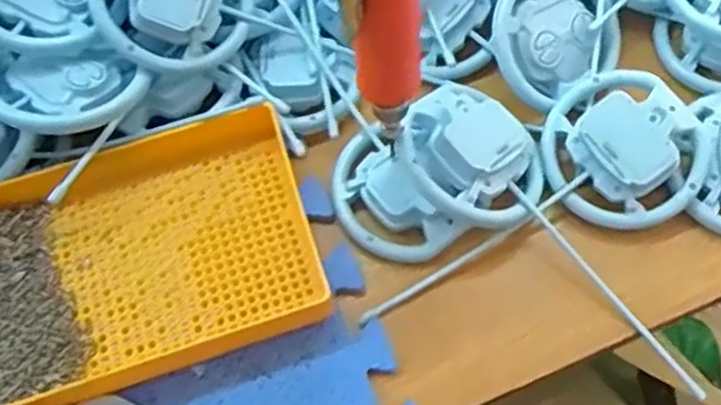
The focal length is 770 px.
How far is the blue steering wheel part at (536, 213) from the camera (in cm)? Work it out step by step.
Edges: (359, 322), (678, 97)
True span ≈ 24.9 cm
Span in pixels = sqrt((678 - 359)^2 + (322 - 97)^2) = 390 px
Depth = focal length * true span / span in pixels = 770 * 24.9 / 390 = 49.2 cm
